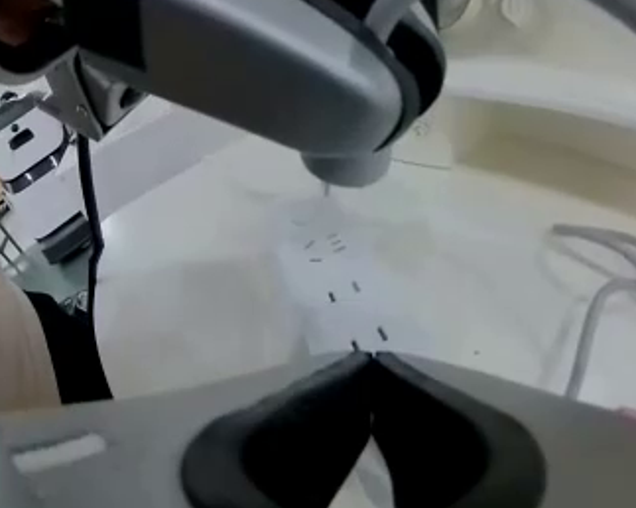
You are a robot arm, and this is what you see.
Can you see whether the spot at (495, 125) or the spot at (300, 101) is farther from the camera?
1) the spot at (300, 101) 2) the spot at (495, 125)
2)

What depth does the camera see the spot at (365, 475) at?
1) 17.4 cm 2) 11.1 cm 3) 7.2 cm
2)

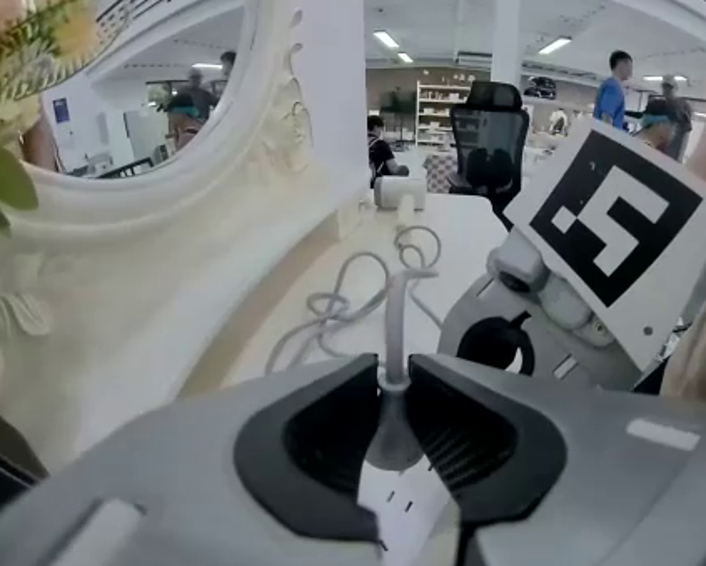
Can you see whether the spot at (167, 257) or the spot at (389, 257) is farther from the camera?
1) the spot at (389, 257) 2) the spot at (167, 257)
1)

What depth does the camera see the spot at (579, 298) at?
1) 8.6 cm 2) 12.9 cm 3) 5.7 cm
1)

